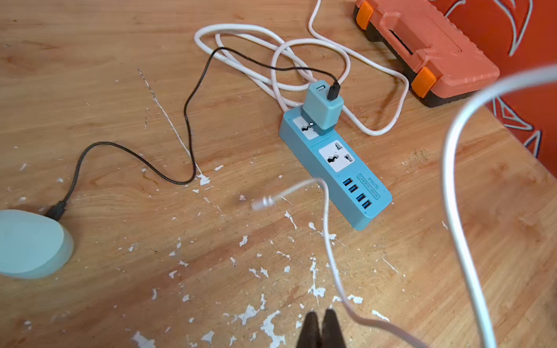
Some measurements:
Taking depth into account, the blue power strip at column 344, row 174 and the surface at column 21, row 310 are 28.2 cm apart.
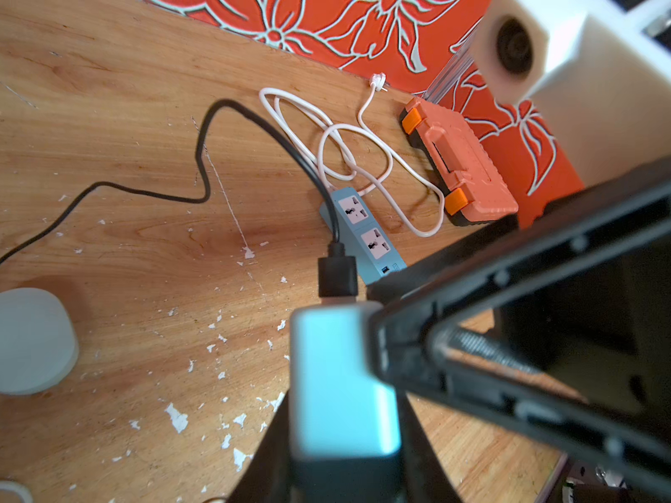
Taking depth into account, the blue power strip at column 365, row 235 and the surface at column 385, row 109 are 37.1 cm apart.
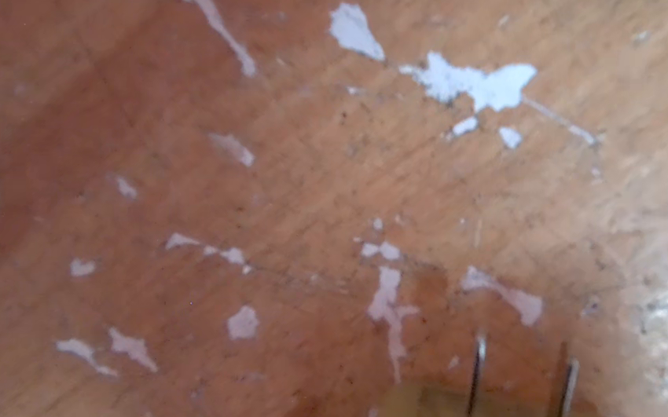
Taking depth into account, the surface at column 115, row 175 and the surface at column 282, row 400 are 4.7 cm apart.
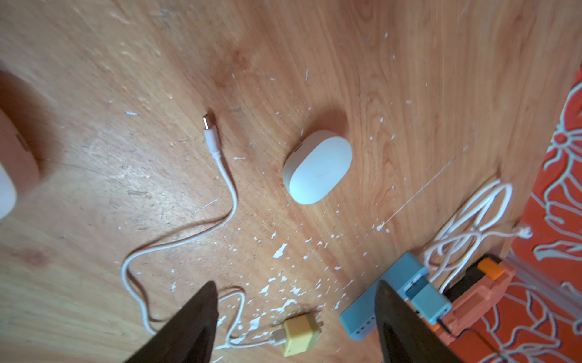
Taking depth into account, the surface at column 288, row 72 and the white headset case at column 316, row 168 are 6.6 cm apart.
